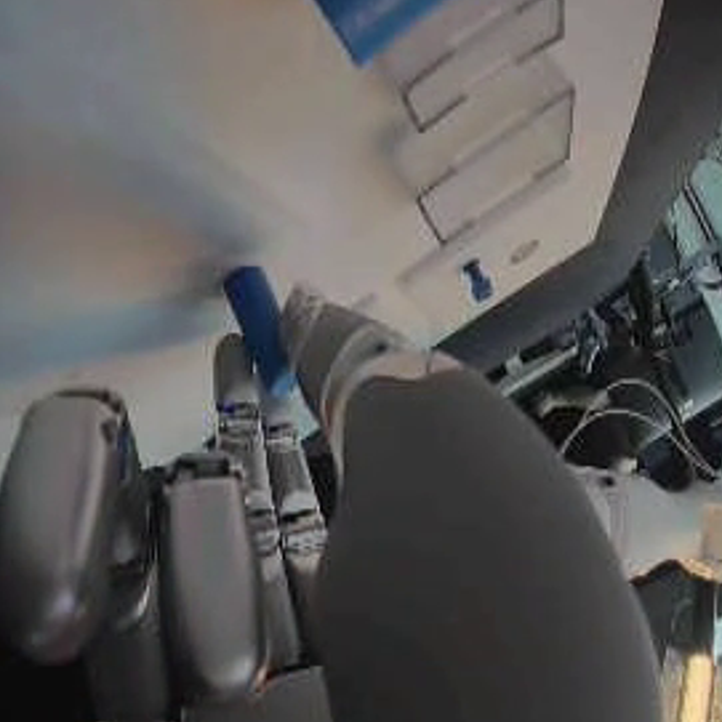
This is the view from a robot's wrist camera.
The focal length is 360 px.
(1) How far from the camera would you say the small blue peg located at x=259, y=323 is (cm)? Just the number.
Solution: 12.8
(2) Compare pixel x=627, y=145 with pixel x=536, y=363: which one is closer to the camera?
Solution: pixel x=627, y=145
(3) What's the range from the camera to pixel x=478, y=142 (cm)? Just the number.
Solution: 12.0
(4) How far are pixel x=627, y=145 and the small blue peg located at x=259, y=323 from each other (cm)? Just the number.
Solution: 23.7
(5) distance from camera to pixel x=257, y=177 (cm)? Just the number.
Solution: 11.4
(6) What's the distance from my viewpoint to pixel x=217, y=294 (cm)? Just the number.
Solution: 15.0
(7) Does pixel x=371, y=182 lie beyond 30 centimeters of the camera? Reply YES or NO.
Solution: NO.
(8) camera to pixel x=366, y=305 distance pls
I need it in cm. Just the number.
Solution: 22.4
